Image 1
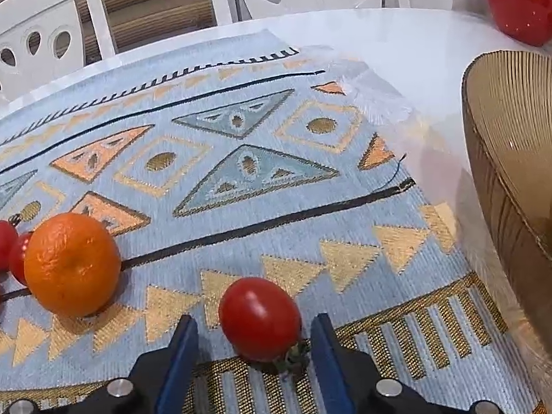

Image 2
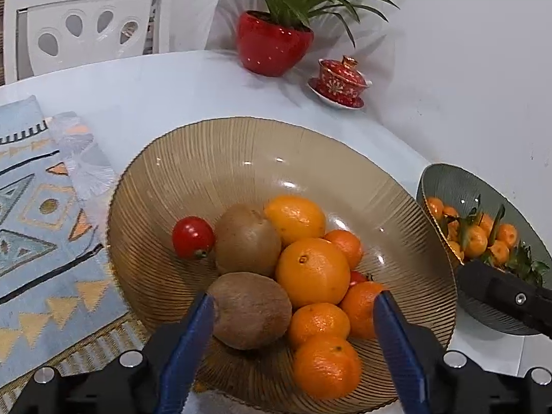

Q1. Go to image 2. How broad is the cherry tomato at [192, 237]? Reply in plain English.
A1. 33 mm wide.

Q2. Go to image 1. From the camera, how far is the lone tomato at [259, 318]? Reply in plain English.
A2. It's roughly 107 mm from the lens.

